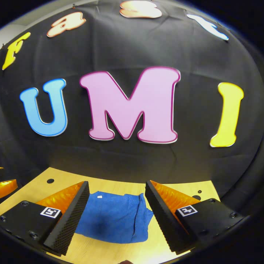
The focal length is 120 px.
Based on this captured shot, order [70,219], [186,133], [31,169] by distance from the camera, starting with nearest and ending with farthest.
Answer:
[70,219] → [186,133] → [31,169]

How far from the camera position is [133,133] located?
1.461ft

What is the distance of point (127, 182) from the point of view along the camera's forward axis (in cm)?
59.6

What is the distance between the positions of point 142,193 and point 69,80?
67.1cm

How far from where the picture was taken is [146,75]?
0.346 meters

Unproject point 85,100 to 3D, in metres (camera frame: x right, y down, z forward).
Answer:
(-0.177, -0.140, 0.413)

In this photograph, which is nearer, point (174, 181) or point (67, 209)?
point (67, 209)

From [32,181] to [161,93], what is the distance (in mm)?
911

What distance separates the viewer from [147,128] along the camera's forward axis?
1.395 feet

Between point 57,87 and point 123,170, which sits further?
point 123,170

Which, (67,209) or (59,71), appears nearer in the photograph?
(67,209)

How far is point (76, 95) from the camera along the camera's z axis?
0.405 meters

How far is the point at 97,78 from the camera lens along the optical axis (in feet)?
1.204

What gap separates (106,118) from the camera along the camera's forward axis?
16.91 inches

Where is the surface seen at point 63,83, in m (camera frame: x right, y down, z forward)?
(-0.272, -0.234, 0.381)

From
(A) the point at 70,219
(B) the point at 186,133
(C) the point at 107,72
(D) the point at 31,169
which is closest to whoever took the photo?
(A) the point at 70,219

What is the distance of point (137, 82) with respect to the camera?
0.360 meters

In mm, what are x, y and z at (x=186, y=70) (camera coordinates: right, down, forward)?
(197, -234, 320)

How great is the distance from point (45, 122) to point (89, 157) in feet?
1.008

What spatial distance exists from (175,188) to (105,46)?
0.795 m

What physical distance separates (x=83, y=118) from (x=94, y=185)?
42.2 cm

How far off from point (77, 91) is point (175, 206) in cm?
47.9

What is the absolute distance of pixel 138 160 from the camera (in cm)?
51.3
